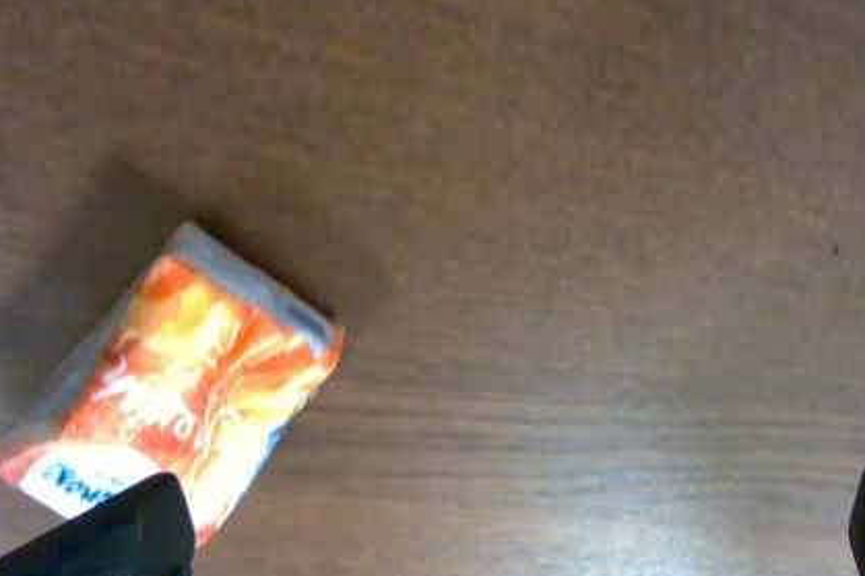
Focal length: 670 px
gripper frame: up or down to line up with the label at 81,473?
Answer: down
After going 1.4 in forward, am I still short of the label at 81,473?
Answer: yes
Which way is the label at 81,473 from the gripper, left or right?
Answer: left
